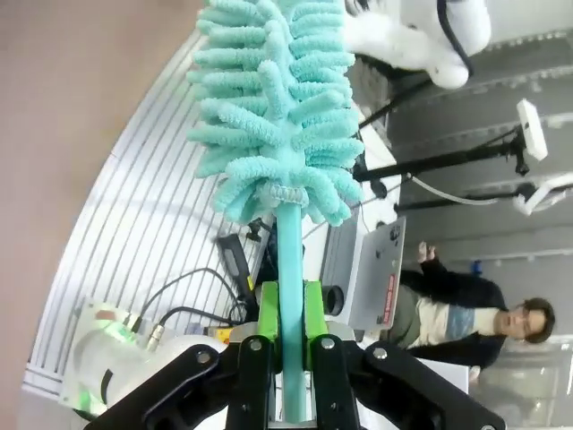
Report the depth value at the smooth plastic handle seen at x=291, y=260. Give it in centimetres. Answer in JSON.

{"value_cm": 12.3}

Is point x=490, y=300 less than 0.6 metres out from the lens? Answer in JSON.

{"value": false}

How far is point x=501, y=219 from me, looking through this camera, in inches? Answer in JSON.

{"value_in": 83.9}

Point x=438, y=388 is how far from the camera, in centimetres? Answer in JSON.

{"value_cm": 8.1}

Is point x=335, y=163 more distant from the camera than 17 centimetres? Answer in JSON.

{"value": false}

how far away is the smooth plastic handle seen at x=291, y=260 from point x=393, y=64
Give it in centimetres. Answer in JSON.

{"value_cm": 77.3}

